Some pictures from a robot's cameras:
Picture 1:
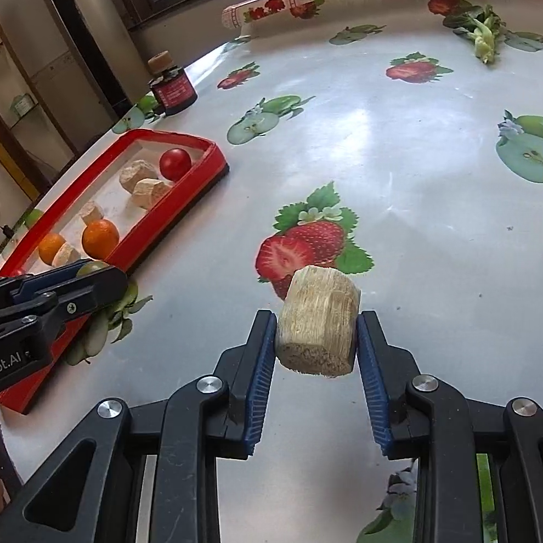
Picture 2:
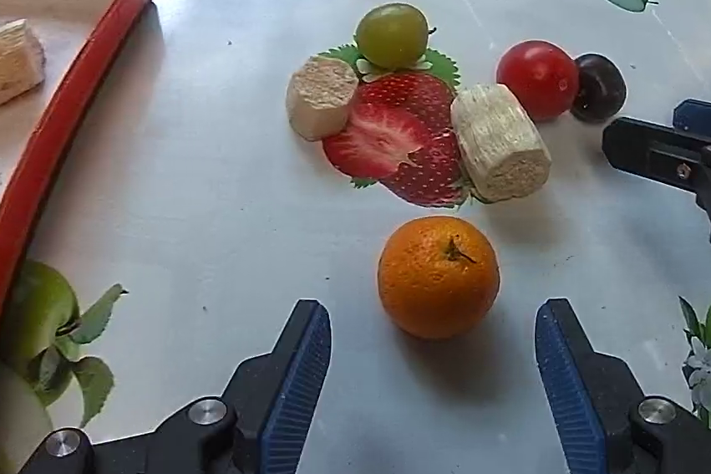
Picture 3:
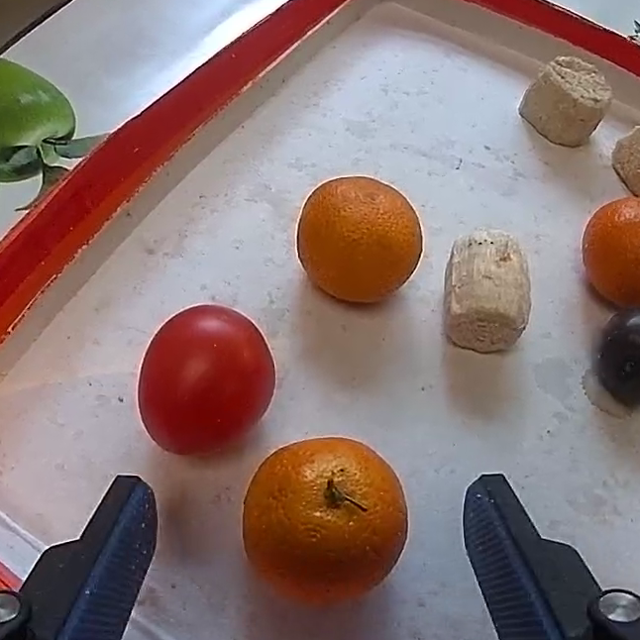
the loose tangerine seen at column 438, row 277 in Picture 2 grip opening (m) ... 0.034
